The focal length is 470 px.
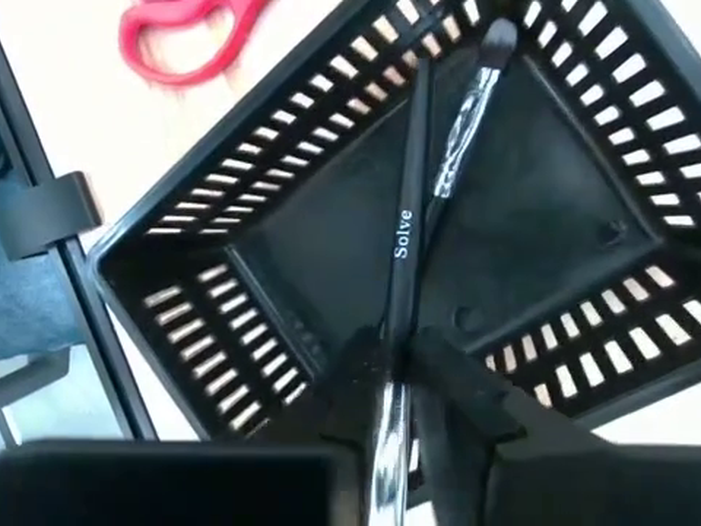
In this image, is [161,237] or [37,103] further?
[37,103]

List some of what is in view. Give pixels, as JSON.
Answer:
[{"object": "brush", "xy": [405, 240]}]

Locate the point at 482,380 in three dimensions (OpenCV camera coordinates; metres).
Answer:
(0.021, 0.019, 0.076)

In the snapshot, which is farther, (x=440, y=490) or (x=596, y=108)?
(x=596, y=108)

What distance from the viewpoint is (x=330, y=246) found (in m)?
0.17

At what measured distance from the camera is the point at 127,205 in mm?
199

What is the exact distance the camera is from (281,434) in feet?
0.19

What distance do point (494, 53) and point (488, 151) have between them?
29mm

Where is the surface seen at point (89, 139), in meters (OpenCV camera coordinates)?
(-0.110, -0.052, 0.198)

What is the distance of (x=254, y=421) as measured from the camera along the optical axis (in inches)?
6.10

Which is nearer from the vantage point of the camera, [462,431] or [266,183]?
[462,431]

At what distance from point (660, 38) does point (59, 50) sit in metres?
0.21

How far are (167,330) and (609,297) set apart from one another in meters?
0.14

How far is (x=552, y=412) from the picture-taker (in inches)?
2.62

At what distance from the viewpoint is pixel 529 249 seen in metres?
0.15

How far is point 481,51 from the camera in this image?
0.14 meters

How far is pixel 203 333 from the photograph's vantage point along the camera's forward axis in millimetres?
159
